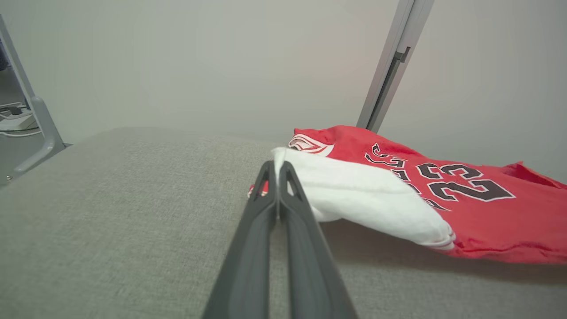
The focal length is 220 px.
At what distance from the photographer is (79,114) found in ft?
2.201

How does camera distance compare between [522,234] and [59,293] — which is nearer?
[59,293]

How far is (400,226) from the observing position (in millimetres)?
131

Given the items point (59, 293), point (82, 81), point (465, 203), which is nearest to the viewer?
point (59, 293)

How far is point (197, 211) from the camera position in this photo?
210 millimetres

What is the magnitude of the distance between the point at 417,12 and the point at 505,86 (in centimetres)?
29.4

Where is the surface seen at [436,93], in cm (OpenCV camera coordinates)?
(38.3, -14.9, 53.3)

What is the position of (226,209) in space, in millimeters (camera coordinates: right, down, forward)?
(-57, 57, 215)

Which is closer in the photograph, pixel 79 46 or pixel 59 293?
pixel 59 293

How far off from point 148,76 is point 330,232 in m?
0.627

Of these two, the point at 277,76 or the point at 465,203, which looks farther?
the point at 277,76

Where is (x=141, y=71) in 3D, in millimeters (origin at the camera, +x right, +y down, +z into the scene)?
(-382, -221, 573)

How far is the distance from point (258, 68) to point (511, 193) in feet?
1.676

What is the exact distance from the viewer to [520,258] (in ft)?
0.510

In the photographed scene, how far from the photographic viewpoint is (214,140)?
1.106ft

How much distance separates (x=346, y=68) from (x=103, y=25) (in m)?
0.612

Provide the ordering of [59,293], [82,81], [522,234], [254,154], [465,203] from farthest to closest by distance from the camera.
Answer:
[82,81], [254,154], [465,203], [522,234], [59,293]

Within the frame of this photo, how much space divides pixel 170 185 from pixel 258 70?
1.310ft

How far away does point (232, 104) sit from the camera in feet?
1.978

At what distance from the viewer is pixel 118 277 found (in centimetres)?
15.4

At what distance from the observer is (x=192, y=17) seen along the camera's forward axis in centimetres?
49.1

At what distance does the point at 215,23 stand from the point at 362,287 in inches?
22.25

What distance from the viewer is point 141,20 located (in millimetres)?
503
